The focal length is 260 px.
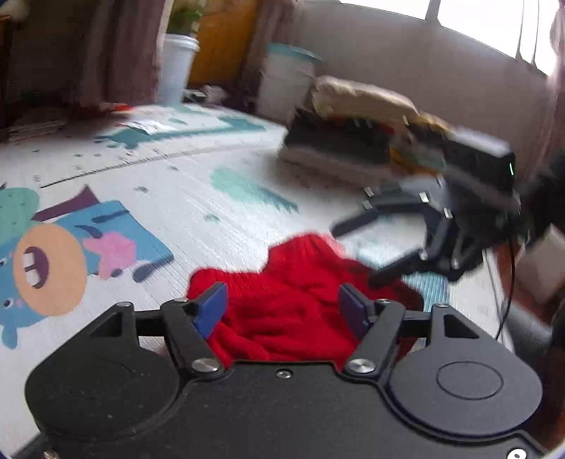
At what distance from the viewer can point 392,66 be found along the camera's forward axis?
129.2 centimetres

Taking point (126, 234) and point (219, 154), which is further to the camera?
point (219, 154)

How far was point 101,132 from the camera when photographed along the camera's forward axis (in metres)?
0.62

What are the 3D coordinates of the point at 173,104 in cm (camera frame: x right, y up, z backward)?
(-56.9, 62.6, -116.5)

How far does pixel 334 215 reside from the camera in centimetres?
52.7

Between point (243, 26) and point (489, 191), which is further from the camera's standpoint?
point (243, 26)

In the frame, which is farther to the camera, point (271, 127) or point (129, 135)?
point (271, 127)

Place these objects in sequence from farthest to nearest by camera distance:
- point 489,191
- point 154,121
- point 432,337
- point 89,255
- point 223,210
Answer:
1. point 154,121
2. point 223,210
3. point 89,255
4. point 489,191
5. point 432,337

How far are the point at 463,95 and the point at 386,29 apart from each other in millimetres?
630

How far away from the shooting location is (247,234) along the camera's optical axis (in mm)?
395

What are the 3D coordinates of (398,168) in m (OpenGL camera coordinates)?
(0.330, 0.166, -0.698)

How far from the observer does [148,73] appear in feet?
1.81

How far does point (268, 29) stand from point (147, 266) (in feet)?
6.26

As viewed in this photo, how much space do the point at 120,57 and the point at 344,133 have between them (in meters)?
0.70

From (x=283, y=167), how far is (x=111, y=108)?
71.7 cm

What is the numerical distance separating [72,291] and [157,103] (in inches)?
46.37

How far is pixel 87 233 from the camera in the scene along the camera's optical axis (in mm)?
286

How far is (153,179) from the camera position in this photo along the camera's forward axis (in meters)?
0.46

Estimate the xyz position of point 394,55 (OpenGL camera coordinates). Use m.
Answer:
(0.671, 1.047, -1.258)

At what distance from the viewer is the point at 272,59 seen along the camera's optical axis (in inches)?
51.06

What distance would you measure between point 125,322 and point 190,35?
5.200 ft

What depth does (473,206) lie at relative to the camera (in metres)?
0.19

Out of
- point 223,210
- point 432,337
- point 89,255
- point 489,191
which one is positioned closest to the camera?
point 432,337
